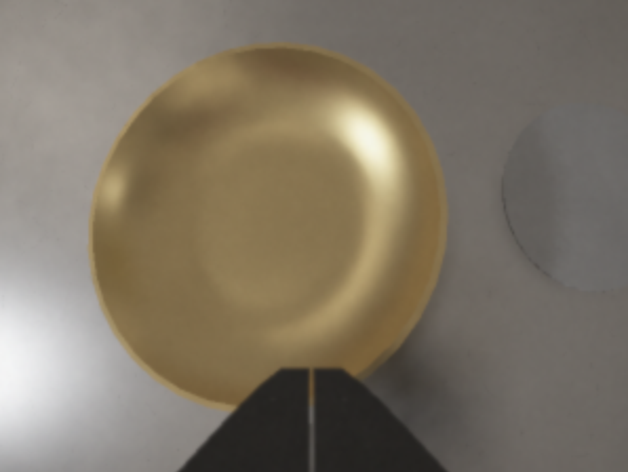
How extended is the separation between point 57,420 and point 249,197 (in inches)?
6.60

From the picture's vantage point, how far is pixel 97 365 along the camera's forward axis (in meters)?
0.25

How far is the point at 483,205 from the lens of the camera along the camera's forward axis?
219 mm

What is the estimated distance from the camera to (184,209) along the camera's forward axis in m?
0.25

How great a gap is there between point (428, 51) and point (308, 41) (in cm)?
6.2

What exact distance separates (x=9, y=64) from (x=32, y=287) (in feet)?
0.55

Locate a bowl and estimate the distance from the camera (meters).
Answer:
(266, 222), 0.236 meters

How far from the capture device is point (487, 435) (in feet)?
0.66

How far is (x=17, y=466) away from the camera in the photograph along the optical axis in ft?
0.82

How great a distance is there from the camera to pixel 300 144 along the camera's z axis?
0.783 ft

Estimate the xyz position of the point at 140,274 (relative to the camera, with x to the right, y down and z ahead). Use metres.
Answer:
(-0.084, 0.019, 0.234)

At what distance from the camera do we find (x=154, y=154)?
0.793ft

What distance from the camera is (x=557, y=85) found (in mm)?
220

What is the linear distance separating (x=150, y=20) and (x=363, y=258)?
0.19 m

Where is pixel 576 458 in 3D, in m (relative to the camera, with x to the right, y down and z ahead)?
(0.118, 0.098, 0.190)
